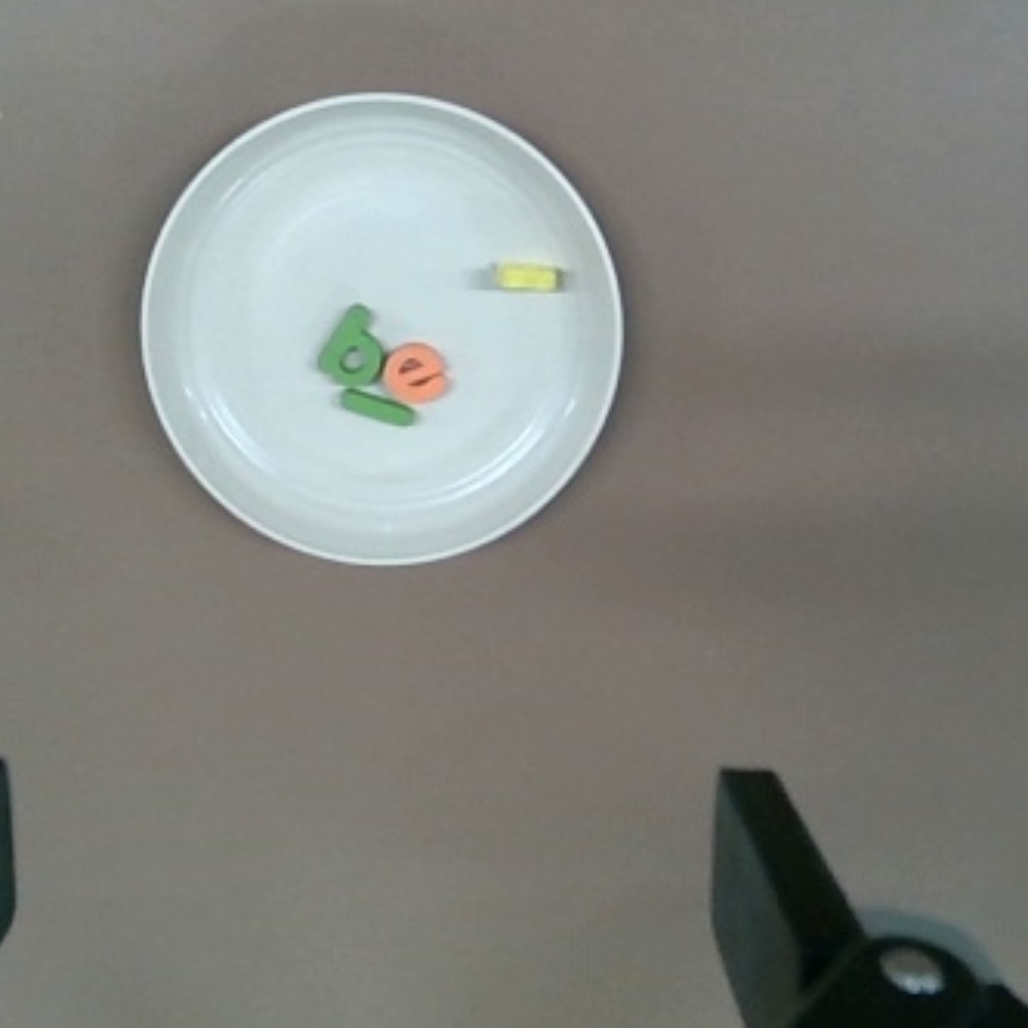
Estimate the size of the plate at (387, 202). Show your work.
Physical span ~ 19.7 cm
Edge pixels: (143, 328), (622, 328)
Span in pixels = 622 - 143 = 479 px
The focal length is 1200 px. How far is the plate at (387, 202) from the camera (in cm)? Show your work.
Depth = focal length * physical span / span in pixels = 1200 * 19.7 / 479 = 49.4 cm
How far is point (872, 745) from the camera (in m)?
0.554
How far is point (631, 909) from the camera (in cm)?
57.3
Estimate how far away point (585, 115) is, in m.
0.496
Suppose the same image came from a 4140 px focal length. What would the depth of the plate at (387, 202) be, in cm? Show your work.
Depth = focal length * physical span / span in pixels = 4140 * 19.7 / 479 = 170.3 cm
